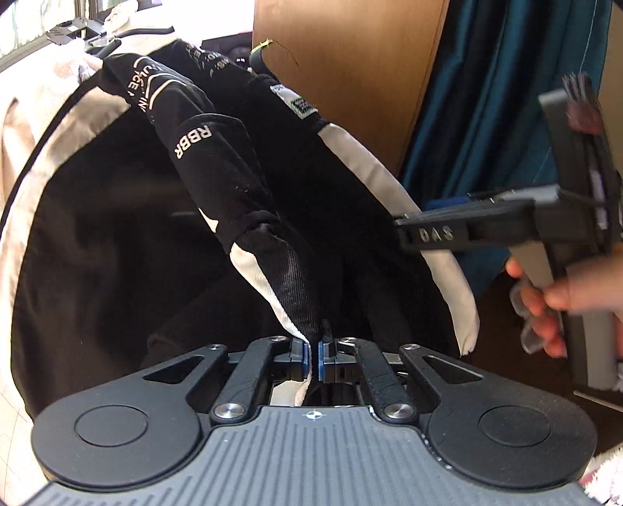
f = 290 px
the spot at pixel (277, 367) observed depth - 3.9 in
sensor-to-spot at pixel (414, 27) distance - 12.6 in
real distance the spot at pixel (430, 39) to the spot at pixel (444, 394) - 18.8 in
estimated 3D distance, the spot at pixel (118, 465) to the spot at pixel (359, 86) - 20.9 in
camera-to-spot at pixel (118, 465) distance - 1.4 in
